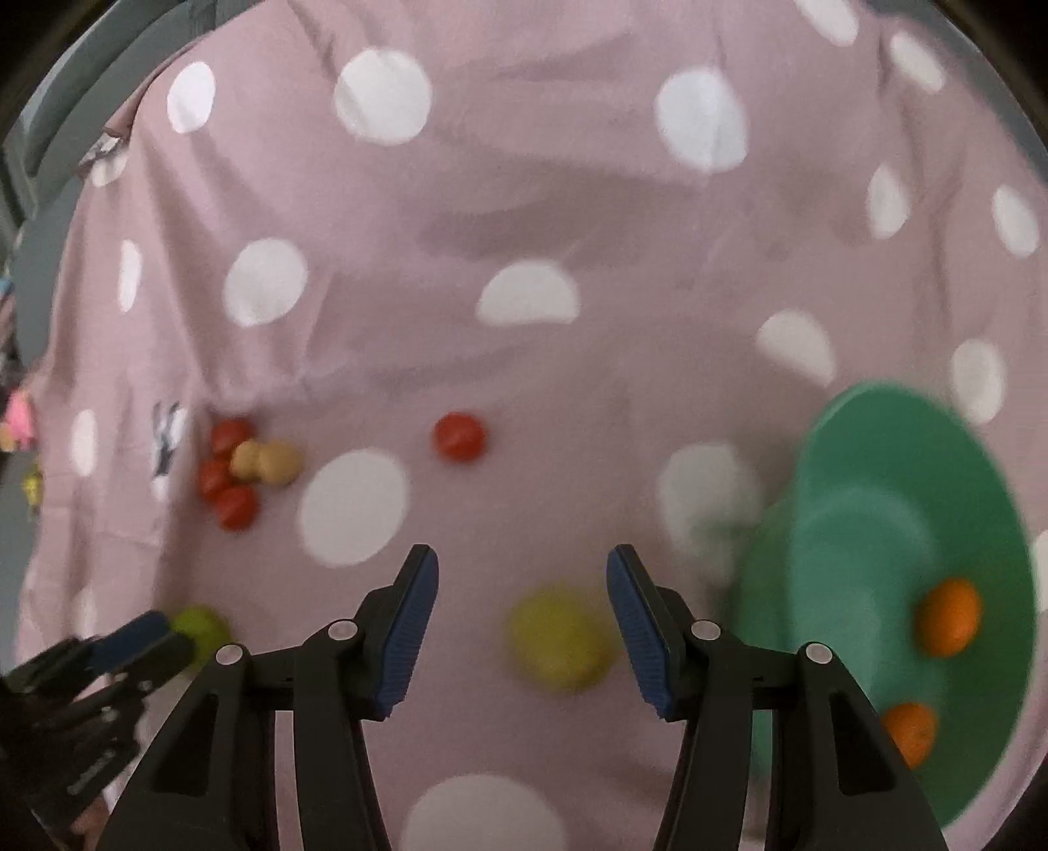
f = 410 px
How wide is the red tomato seen at (460, 435) where the fingers would close on it? Reply in plain English. Answer: In reality, the red tomato seen at (460, 435) is 1.1 in wide.
farther from camera: the yellow-green fruit seen at (562, 645) or the red tomato seen at (460, 435)? Reply in plain English. Answer: Of the yellow-green fruit seen at (562, 645) and the red tomato seen at (460, 435), the one sitting further away is the red tomato.
I need the actual distance from the red tomato seen at (460, 435) to the yellow-green fruit seen at (562, 645), not the on-screen one. Reply in plain English. Answer: The distance of the red tomato seen at (460, 435) from the yellow-green fruit seen at (562, 645) is about 4.5 in.
What depth would a depth sensor at the camera report for the green bowl? Reply in plain English. Answer: The range from the camera to the green bowl is 6.2 in.
